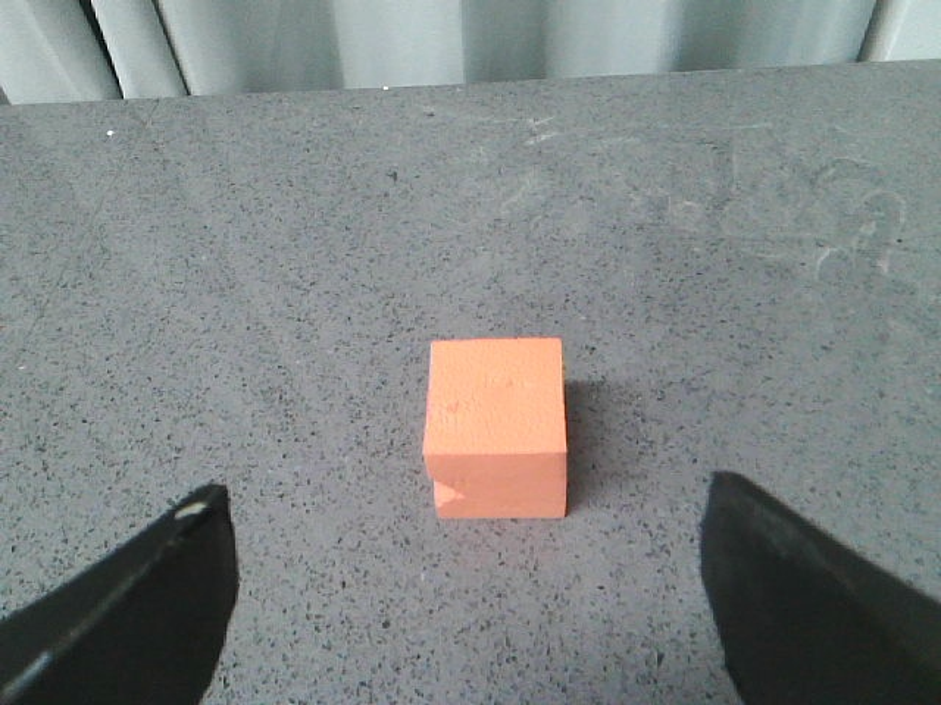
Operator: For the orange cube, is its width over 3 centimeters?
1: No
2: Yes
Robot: 2
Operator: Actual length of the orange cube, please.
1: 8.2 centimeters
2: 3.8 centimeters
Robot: 1
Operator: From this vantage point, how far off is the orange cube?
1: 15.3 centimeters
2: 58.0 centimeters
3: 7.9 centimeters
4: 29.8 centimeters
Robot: 4
